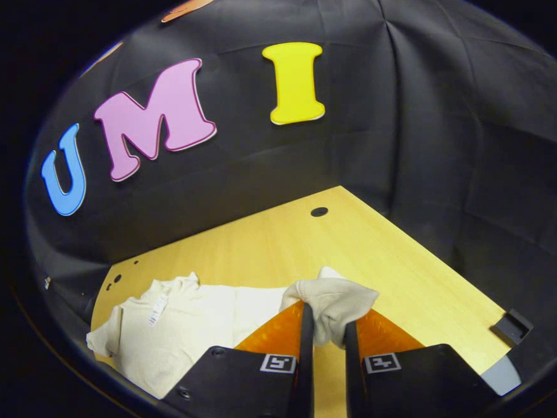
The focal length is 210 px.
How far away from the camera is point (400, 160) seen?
587 millimetres

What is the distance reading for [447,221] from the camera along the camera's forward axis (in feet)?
1.665

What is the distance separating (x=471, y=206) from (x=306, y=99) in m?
0.622

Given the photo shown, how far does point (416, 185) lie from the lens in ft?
1.850

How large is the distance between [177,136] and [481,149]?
839mm

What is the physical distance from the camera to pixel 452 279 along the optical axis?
0.750 ft

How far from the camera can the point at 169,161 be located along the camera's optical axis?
0.515 metres

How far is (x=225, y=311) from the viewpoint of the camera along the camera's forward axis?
0.337 metres

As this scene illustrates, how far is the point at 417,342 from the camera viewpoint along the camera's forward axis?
0.196 ft

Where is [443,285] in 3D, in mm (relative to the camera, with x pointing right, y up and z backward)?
(265, -146, -230)

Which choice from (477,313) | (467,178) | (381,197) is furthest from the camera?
(381,197)

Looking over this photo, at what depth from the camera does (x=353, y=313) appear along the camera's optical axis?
10.3cm

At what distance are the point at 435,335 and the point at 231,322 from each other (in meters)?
0.335

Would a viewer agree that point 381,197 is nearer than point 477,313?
No

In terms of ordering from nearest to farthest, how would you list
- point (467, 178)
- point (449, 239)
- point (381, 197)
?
point (467, 178)
point (449, 239)
point (381, 197)

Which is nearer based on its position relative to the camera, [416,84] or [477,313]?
[477,313]

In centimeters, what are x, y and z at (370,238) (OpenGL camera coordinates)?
(20.3, -7.5, -41.3)

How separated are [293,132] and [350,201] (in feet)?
0.978

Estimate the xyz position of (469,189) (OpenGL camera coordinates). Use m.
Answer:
(0.550, 0.076, -0.396)

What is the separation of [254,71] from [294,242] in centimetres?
52.8

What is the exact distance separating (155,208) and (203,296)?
38.4 centimetres

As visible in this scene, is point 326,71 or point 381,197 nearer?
point 326,71

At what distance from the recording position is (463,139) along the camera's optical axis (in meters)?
0.359
